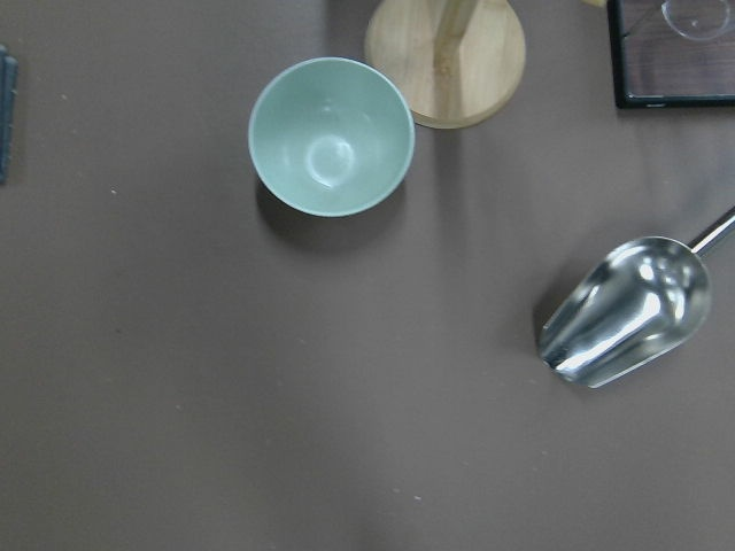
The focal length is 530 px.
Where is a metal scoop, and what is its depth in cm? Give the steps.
Location: (641, 303)
Edges: (618, 247), (672, 346)
Apparent size = sqrt((672 - 618)^2 + (346 - 247)^2) = 113 px
Physical size: about 9.6 cm
Distance from the camera = focal length * physical size / apparent size = 530 * 9.6 / 113 = 45.0 cm
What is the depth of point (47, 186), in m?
0.473
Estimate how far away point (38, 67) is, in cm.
48.3
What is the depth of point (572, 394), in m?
0.471
